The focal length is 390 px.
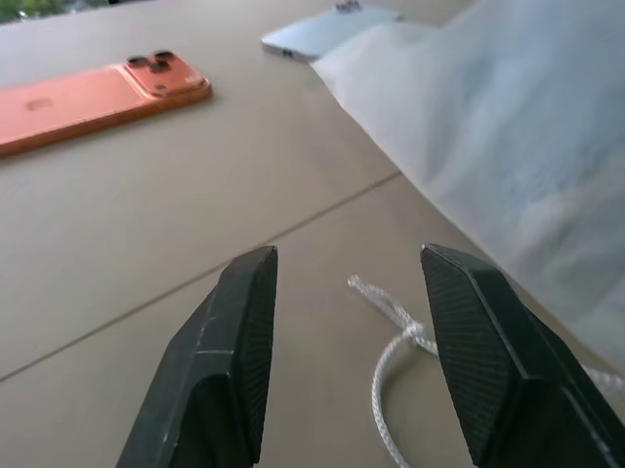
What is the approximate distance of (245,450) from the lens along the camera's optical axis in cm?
7.0

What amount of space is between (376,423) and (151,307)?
0.353 ft

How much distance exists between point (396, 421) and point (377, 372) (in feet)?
0.060

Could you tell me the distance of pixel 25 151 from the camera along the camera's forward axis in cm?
25.2

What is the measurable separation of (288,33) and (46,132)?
231 millimetres

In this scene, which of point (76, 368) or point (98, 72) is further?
point (98, 72)

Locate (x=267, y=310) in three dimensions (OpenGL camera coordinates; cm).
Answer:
(-0.9, -1.6, -8.4)

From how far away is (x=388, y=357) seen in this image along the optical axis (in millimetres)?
147

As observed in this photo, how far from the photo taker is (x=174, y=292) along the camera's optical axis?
177 mm

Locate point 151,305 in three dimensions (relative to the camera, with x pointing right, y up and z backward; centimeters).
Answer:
(-7.1, -3.1, -17.2)

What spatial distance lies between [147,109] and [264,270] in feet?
0.785

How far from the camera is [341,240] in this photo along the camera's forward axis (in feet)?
0.656

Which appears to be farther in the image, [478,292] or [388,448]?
[388,448]

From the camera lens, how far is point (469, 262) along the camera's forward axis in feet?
0.265

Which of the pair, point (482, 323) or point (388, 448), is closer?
point (482, 323)

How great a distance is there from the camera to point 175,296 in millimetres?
176

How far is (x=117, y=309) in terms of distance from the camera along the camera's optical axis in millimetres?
169

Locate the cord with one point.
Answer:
(413, 331)
